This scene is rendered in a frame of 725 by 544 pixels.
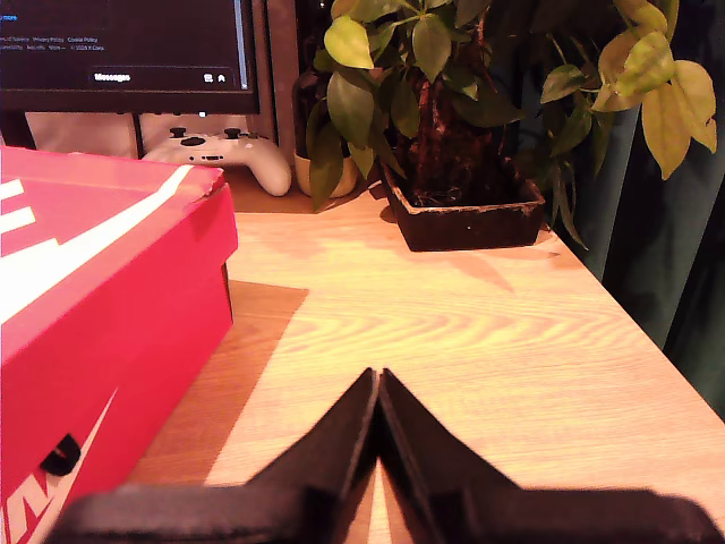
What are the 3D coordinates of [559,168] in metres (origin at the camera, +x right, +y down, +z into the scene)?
(0.171, -0.094, 0.466)

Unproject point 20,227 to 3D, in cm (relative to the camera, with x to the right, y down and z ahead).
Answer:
(-16.6, -2.1, 24.6)

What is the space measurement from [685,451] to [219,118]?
0.504 meters

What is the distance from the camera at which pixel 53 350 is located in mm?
187

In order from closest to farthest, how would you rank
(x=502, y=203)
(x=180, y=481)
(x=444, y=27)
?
(x=180, y=481)
(x=444, y=27)
(x=502, y=203)

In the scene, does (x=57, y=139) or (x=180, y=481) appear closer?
(x=180, y=481)

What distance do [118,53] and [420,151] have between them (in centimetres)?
25.6

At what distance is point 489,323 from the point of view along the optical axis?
0.367 metres

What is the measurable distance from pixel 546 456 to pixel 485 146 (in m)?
0.299

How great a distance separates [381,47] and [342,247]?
16.8 centimetres

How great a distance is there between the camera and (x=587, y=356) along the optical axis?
1.111ft

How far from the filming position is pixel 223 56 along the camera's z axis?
398mm

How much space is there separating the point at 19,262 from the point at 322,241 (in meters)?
0.271

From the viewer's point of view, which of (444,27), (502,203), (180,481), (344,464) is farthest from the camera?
(502,203)

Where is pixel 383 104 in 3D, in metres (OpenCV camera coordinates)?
(0.011, -0.136, 0.418)

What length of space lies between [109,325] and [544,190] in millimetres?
390

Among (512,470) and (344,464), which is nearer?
(344,464)

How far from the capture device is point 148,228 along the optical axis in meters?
0.251

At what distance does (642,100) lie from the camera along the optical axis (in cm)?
35.2

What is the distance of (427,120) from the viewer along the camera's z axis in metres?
0.452

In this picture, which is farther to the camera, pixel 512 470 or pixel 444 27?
pixel 444 27

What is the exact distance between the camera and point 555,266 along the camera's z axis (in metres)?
0.434

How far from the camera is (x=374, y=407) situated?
0.352 feet
